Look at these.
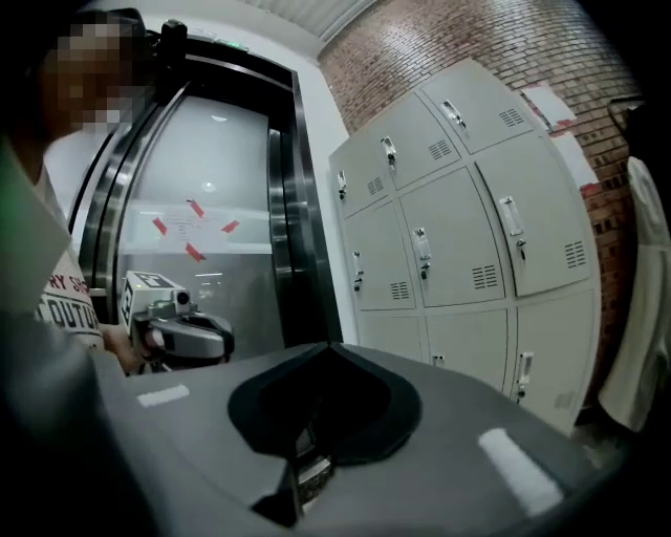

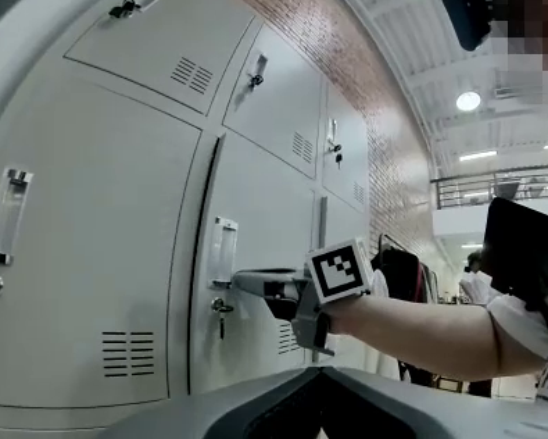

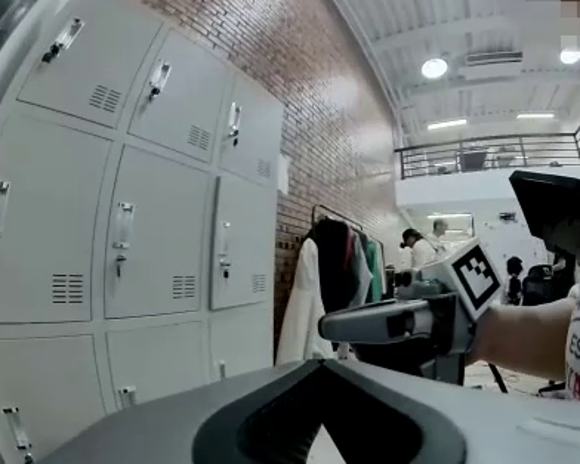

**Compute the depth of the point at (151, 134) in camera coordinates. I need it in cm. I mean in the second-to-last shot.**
30.4

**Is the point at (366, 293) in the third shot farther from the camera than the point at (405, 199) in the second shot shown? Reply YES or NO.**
NO

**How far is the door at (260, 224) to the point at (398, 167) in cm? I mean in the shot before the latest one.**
288.5

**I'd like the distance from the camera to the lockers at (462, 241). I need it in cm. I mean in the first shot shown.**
40.7

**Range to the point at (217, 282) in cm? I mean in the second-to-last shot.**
31.7

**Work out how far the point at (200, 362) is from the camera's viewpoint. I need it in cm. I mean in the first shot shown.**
13.3

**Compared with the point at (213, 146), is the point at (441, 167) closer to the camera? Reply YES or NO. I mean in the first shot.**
YES

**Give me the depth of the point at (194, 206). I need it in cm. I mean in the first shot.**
54.3

